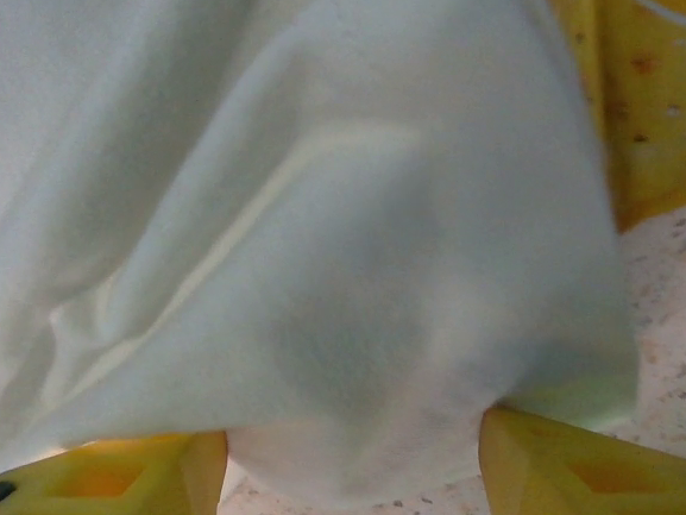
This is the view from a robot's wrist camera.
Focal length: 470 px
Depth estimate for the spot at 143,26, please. 2.8 inches
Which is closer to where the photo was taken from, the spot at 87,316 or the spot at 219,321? the spot at 219,321
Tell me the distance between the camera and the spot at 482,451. 3.6 inches
